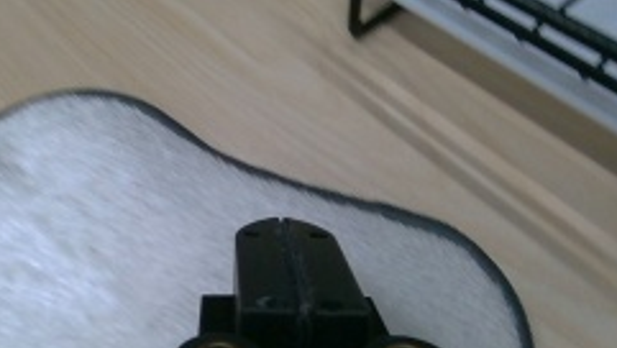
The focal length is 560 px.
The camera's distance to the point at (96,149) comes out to 16.9cm.
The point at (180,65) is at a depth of 19.0cm.
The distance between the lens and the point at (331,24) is 20.2cm.
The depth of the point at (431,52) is 19.5cm.
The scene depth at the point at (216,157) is 16.9cm.
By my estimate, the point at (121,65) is 19.0cm from the camera.
